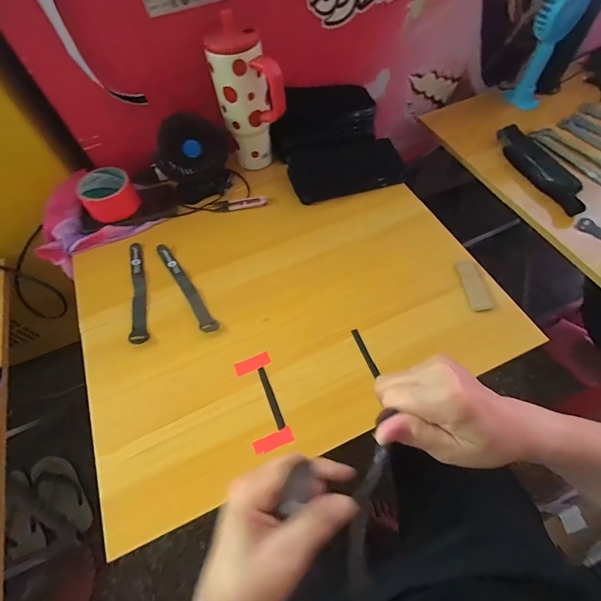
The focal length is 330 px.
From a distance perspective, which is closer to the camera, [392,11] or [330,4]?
[330,4]

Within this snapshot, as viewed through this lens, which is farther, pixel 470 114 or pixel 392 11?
pixel 470 114

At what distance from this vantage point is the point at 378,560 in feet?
1.483

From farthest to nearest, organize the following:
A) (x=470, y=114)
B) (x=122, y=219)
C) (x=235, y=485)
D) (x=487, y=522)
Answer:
(x=470, y=114) > (x=122, y=219) > (x=487, y=522) > (x=235, y=485)

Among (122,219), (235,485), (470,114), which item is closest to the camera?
(235,485)

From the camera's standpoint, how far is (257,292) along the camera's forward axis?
1.705 ft

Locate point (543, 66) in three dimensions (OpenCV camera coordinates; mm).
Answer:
(508, -490, 698)

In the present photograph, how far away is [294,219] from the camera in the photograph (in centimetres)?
59.3

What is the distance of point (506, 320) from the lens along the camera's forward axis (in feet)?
1.537

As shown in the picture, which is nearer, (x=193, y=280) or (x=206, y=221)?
(x=193, y=280)

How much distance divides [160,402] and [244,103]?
47.9 cm

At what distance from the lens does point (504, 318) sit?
47.0 centimetres

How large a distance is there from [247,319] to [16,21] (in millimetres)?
511

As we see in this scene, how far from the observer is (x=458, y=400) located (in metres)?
0.223

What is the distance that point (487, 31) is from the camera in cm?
69.4

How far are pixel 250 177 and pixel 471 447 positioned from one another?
1.939 feet

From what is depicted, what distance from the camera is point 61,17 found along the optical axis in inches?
16.95

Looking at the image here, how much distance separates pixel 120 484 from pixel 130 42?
61.0cm

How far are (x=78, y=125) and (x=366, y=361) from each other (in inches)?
24.15

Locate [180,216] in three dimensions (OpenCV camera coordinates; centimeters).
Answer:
(-21.6, -15.1, 60.0)

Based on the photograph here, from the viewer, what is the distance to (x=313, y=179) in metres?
0.596

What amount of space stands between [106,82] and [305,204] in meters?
0.359

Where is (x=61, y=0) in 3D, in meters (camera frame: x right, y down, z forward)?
(-0.302, -0.379, 0.421)
